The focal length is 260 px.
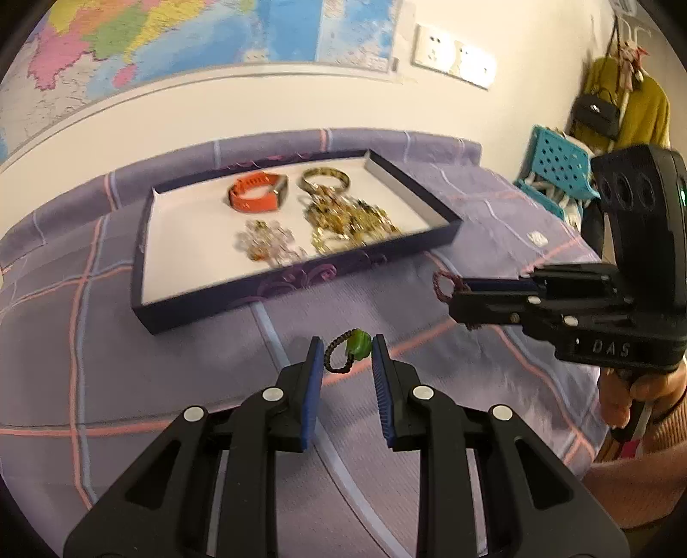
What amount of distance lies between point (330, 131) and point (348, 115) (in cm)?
4.5

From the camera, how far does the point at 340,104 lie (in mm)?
358

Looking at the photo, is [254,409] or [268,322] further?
[268,322]

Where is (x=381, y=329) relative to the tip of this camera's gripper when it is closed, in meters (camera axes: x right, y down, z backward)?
(0.025, 0.002, -0.052)

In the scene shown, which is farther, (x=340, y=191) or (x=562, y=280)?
(x=340, y=191)

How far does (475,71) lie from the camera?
1.277ft

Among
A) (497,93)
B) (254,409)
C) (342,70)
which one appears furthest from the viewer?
(497,93)

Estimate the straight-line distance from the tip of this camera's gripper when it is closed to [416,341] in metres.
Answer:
0.070

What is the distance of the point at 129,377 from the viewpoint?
0.400 ft

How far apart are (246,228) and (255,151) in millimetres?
162

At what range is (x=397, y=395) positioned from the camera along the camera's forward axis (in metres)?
0.079

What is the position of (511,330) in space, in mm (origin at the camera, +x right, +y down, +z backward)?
(142, 46, -193)

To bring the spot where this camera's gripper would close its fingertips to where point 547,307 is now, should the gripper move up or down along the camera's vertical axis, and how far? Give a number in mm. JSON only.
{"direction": "up", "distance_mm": 20}

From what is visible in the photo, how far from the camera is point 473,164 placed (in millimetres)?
556

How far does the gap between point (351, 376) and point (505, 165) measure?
82.2cm

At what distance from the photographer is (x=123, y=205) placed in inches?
10.29

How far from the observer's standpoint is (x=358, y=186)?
0.321 m

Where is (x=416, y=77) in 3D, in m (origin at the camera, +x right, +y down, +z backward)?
(0.129, -0.365, -0.369)

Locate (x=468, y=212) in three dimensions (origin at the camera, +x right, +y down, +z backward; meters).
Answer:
(0.164, -0.086, -0.320)

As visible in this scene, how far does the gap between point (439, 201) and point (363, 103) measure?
242 millimetres

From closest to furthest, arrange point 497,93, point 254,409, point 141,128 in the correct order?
point 254,409 < point 141,128 < point 497,93

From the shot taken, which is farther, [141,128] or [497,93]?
[497,93]

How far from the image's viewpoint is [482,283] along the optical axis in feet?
0.473

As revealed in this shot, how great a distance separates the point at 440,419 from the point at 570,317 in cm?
7.7

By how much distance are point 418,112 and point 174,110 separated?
42.3cm

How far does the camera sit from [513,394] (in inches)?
5.90

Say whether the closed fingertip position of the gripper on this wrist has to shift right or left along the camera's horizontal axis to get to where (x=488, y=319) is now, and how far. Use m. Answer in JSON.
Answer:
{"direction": "right", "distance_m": 0.076}
